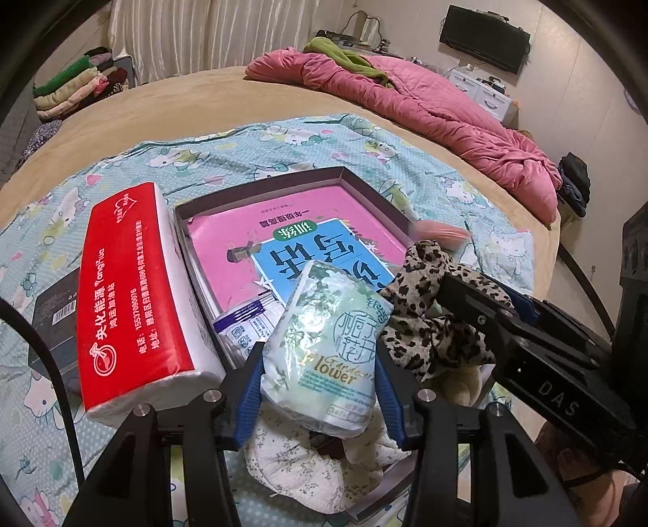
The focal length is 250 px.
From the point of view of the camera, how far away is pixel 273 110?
20.35 inches

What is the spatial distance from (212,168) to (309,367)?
347 mm

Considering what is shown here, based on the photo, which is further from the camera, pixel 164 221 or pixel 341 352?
pixel 164 221

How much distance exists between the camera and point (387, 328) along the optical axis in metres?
0.133

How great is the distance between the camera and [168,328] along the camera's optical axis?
9.8 centimetres

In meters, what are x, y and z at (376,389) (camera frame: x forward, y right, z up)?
(0.099, 0.024, -0.046)

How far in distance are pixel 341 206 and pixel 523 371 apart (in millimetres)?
272

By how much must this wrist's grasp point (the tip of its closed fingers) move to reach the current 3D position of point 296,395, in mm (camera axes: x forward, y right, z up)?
(-40, -10, -9)

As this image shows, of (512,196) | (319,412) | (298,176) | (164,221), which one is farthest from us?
(512,196)

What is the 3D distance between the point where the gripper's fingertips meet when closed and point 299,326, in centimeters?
3.3

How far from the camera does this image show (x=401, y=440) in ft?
0.205

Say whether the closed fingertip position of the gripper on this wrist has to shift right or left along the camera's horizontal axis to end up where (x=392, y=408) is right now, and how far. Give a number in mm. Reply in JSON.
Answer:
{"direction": "right", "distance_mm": 25}

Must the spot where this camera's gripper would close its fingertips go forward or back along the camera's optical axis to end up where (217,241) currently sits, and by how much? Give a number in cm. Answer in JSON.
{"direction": "forward", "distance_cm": 9.8}

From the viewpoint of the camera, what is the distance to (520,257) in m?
0.295

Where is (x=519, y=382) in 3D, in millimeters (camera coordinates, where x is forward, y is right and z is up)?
(68, 77, -38)

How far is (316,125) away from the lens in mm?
485

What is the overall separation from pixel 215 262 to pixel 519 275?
396 millimetres

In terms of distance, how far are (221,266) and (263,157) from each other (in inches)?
9.32

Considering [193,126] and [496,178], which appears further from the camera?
[496,178]

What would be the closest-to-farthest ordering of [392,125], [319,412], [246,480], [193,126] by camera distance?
[319,412]
[246,480]
[193,126]
[392,125]

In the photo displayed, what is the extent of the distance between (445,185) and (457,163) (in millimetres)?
211

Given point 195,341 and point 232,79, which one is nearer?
point 195,341

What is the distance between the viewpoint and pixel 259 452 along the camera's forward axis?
9.5 centimetres

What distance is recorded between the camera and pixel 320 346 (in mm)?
102

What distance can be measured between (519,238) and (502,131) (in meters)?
0.647

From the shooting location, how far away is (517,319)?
8.6 cm

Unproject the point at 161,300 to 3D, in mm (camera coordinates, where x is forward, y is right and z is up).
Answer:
(106, -80, -8)
